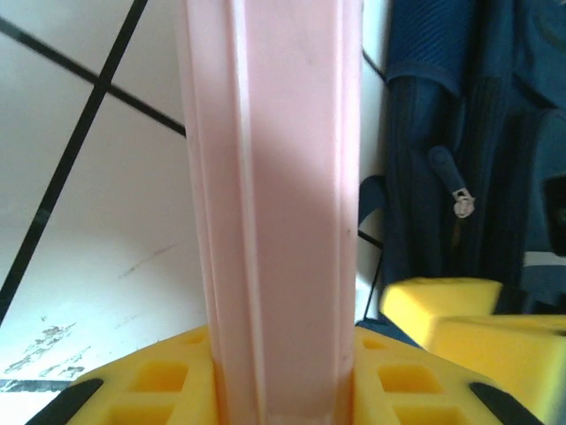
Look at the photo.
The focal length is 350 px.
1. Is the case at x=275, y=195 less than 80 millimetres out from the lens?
yes
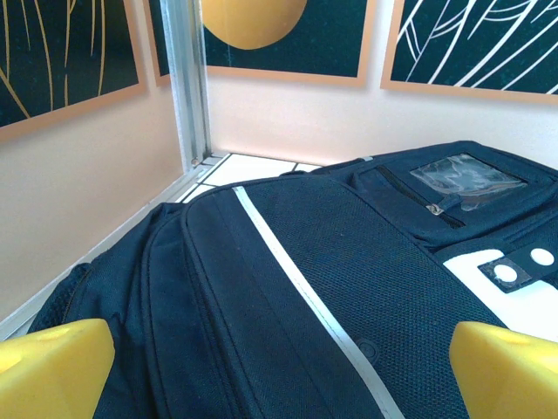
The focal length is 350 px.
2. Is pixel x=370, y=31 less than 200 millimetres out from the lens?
no
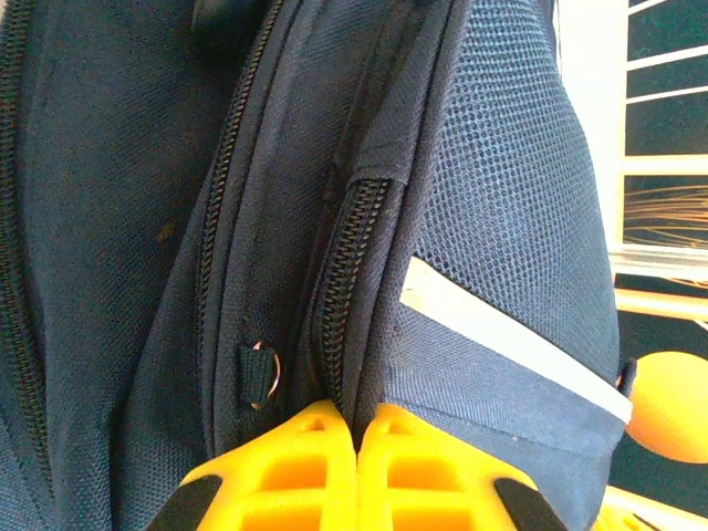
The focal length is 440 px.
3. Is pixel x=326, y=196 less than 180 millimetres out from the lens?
yes
